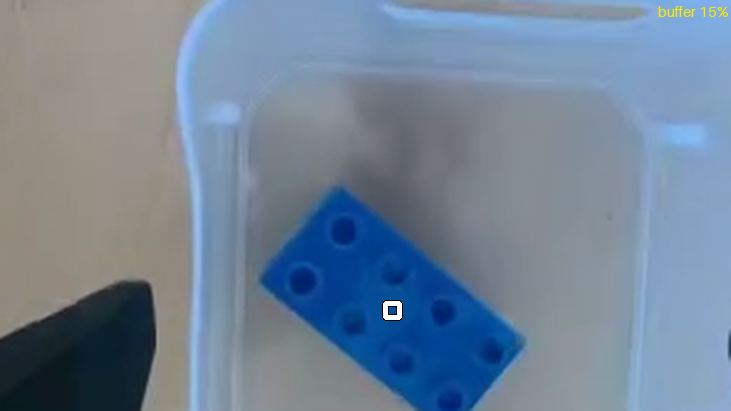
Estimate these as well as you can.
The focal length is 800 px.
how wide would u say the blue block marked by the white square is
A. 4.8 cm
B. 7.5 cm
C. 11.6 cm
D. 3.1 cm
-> D
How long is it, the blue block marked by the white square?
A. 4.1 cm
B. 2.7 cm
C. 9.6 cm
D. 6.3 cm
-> D
